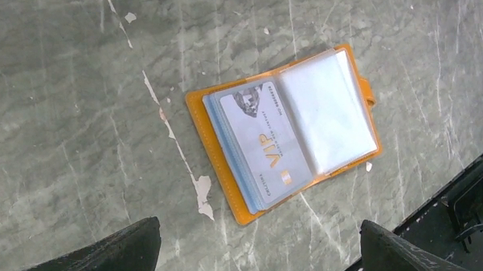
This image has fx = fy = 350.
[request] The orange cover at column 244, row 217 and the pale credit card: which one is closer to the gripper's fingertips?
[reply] orange cover
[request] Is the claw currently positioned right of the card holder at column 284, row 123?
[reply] No.
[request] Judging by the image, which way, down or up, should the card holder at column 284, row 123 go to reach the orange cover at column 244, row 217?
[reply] down
